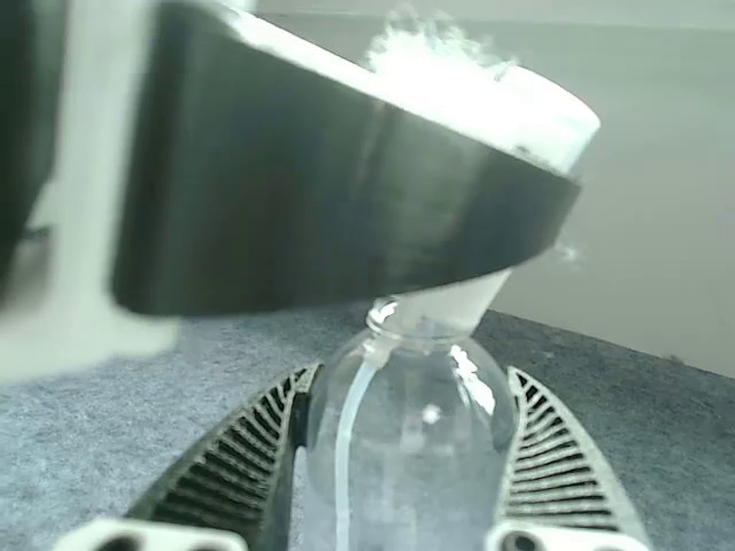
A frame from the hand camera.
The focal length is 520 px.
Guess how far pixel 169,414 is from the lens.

326mm

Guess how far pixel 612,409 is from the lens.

360mm

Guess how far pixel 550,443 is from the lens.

97mm

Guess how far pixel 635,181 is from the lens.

399mm

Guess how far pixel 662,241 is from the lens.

403mm

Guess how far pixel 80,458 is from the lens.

286mm

